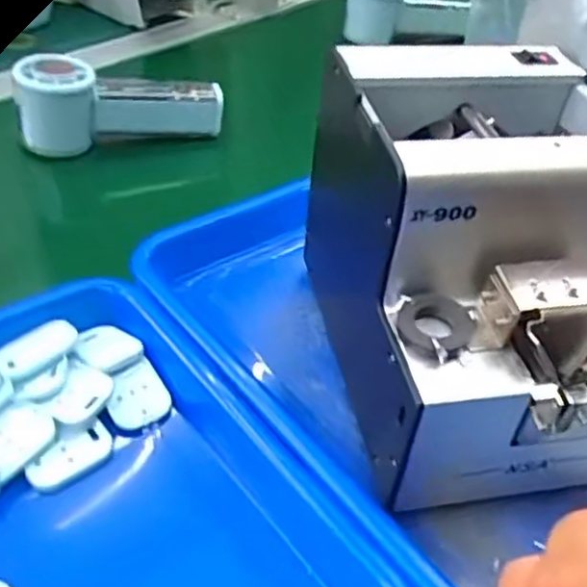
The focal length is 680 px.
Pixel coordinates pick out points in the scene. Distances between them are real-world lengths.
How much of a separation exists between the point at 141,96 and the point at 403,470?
37.5 centimetres

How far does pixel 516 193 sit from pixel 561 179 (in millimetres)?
19

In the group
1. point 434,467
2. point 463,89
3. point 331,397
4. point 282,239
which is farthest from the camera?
point 282,239

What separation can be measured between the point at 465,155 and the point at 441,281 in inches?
2.17

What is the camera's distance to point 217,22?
2.509 feet

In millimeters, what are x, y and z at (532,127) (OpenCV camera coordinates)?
(122, -84, 345)

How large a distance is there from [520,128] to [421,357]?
148mm

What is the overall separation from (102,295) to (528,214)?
221 mm

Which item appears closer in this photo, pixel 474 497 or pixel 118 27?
pixel 474 497

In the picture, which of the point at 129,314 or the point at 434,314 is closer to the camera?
the point at 434,314

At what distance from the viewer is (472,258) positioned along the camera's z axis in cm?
28.5

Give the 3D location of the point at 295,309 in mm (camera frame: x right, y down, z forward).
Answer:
(1, 9, 404)

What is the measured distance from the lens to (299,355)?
1.223ft

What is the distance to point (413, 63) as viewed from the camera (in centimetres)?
34.7

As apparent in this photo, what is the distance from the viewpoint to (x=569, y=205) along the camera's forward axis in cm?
27.8

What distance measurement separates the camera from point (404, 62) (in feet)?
1.138

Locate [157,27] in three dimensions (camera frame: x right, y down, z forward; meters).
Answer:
(-0.147, -0.286, 0.732)

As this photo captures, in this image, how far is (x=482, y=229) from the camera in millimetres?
276

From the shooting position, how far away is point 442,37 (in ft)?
2.554

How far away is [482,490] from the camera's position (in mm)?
303

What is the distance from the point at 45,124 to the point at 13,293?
0.270m

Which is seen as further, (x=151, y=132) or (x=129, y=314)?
(x=151, y=132)

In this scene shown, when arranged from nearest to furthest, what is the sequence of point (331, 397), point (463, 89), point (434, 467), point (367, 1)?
point (434, 467) < point (463, 89) < point (331, 397) < point (367, 1)
